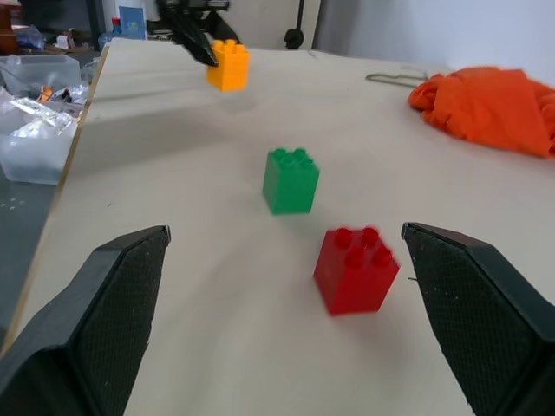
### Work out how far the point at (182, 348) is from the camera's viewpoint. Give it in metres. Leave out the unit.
0.161

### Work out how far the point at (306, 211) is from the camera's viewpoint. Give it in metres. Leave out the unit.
0.265

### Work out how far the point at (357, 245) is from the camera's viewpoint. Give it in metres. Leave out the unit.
0.179

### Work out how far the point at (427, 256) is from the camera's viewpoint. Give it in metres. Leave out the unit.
0.090

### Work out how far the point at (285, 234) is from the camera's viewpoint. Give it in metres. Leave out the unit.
0.243

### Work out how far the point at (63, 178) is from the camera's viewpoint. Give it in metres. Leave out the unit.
0.254

